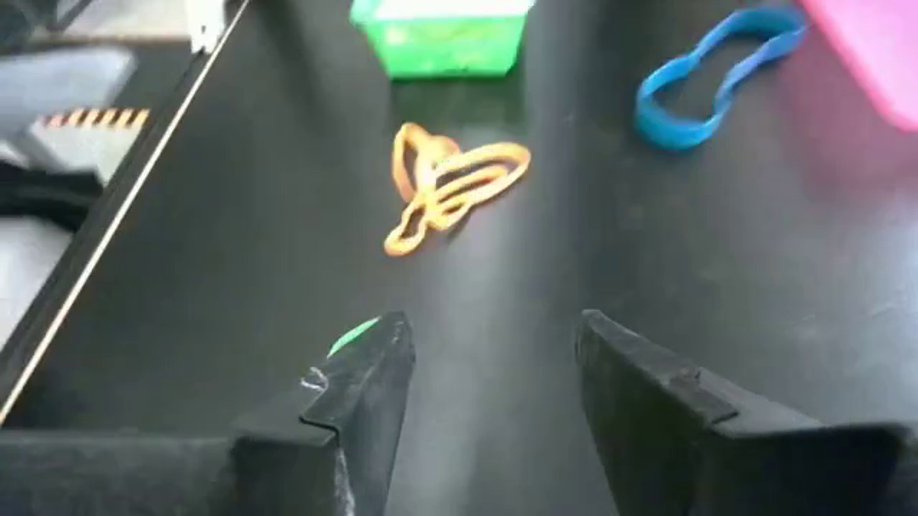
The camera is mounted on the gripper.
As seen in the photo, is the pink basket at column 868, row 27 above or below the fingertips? above
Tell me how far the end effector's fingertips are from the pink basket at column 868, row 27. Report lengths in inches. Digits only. 14.0
